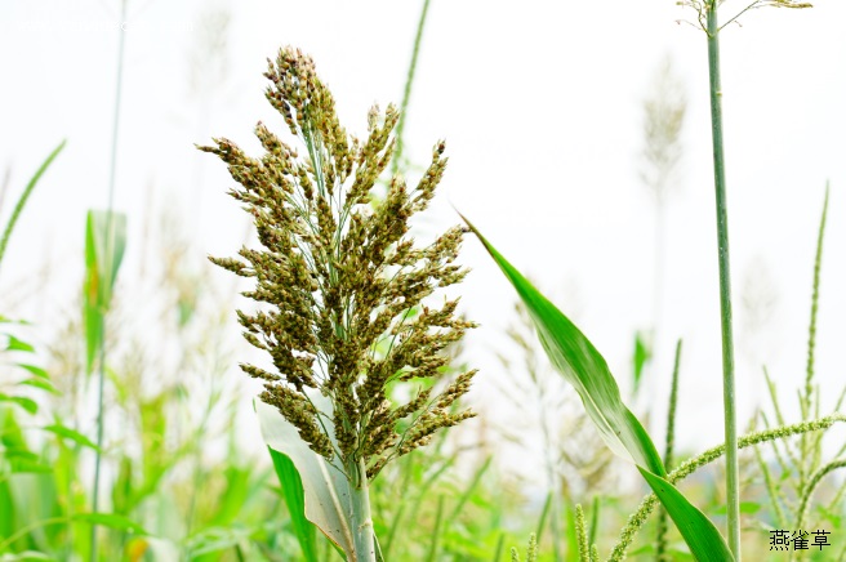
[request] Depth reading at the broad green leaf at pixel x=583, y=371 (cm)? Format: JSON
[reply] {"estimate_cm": 83.9}
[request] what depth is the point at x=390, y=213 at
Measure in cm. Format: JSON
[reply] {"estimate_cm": 80.6}
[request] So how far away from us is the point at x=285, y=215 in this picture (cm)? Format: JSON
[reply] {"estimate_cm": 82.0}
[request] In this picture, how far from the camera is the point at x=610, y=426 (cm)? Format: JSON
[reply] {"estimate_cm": 83.6}
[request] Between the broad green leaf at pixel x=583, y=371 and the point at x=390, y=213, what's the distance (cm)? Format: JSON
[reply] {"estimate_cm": 15.7}
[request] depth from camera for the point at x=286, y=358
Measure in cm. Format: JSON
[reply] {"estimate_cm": 81.7}
